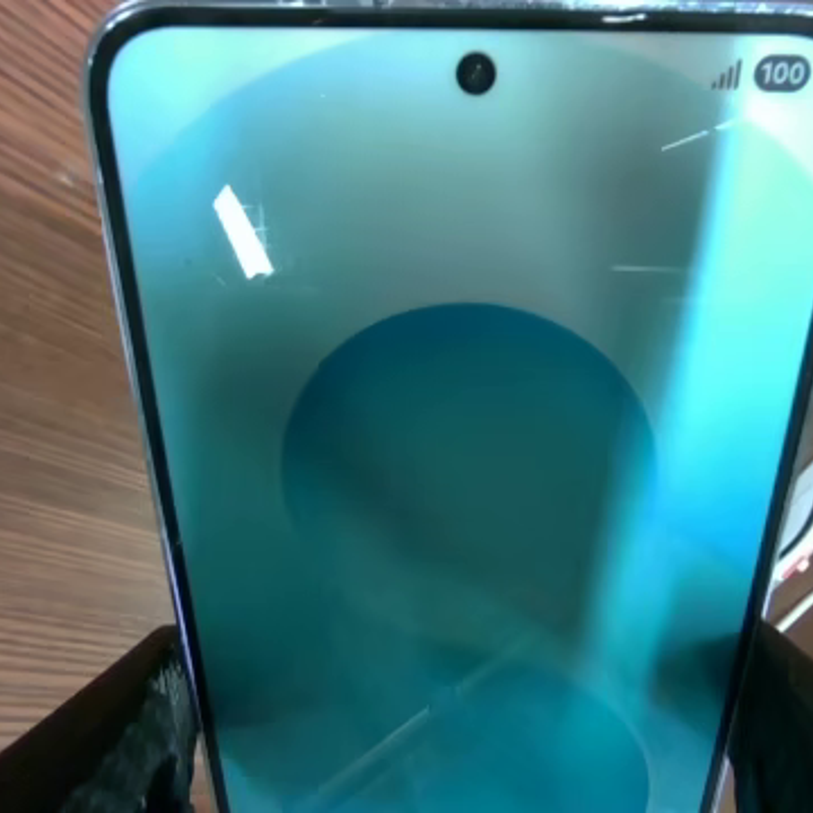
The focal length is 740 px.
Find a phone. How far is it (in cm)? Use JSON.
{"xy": [479, 217], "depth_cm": 6.8}
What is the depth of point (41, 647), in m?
0.24
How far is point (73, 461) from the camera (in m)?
0.20
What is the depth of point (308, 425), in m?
0.08
